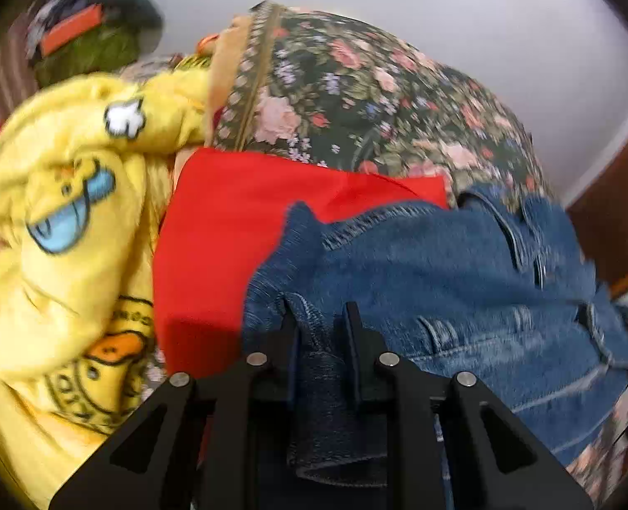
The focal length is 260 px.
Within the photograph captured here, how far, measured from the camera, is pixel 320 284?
123mm

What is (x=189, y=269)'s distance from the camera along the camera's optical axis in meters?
0.12

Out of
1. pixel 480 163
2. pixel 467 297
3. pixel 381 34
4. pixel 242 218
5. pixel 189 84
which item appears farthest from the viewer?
pixel 381 34

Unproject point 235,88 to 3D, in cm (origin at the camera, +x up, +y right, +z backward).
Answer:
(16.2, -7.9, -20.3)

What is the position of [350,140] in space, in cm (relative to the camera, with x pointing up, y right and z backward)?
(13.7, 4.4, -28.3)

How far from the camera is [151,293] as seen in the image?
0.529 ft

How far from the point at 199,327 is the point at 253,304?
1.16 inches

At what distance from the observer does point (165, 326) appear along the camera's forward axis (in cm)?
10.7

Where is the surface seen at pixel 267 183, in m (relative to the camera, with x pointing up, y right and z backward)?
(0.050, -0.032, -0.172)

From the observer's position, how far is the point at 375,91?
27.4 centimetres

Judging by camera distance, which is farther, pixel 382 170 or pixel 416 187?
pixel 382 170

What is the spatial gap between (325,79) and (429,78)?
240mm

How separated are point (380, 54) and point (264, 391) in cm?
43.3

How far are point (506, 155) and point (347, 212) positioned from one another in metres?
0.31

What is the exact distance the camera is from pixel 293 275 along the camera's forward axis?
119 millimetres

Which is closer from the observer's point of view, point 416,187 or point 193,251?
point 193,251

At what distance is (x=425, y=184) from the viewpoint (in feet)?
0.68

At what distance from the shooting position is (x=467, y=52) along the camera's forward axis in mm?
741

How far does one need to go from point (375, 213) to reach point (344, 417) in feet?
0.41

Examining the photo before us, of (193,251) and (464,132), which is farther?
(464,132)

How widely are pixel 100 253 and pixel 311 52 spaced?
0.955ft

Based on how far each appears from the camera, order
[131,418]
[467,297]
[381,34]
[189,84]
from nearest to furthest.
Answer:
[131,418]
[467,297]
[189,84]
[381,34]

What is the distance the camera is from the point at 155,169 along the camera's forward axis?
190 millimetres
